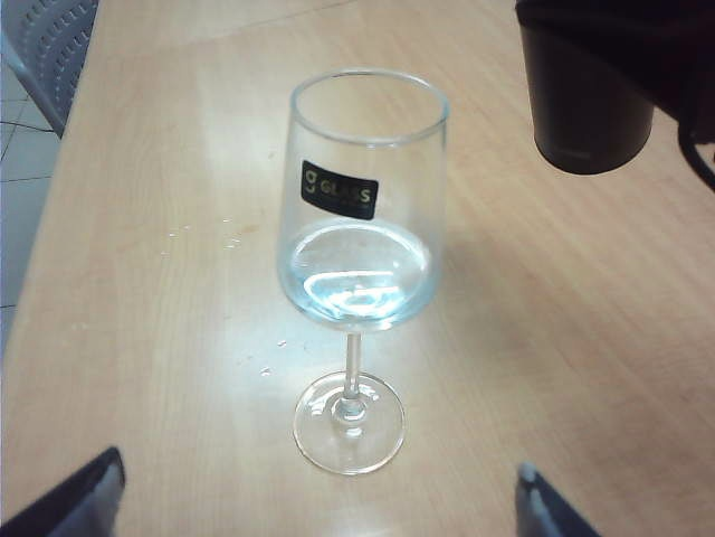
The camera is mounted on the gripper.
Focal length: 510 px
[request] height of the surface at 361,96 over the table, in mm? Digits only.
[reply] 212
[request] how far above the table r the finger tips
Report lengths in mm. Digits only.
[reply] 208
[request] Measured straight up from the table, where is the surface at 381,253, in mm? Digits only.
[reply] 173
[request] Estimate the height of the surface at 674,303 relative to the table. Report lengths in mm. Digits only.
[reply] 0
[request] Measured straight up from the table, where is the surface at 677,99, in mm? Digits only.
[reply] 233
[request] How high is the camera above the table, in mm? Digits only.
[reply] 301
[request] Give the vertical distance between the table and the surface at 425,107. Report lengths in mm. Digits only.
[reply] 213
